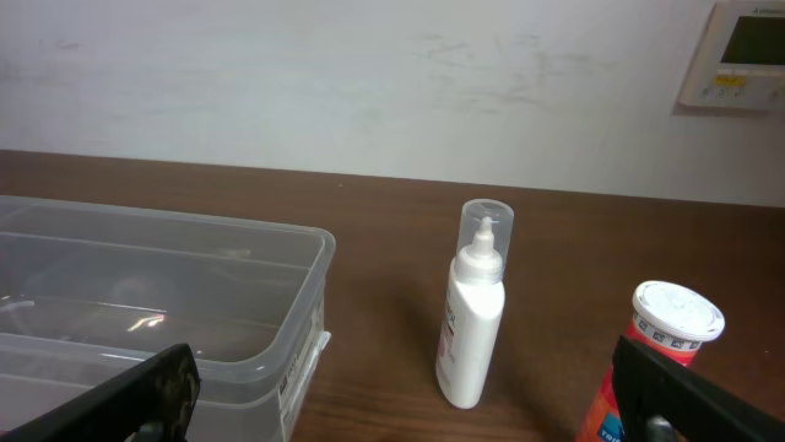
Operator check: the white cap at (675,308) left or right of TCP?
(A) left
(B) right
B
Is the white bottle sitting left or right of the fingertips?
(A) left
(B) right
B
Measured only along the gripper's pointing direction, how far away from the fingertips is the white cap at (675,308)?
(A) 6.9 centimeters
(B) 9.7 centimeters
A
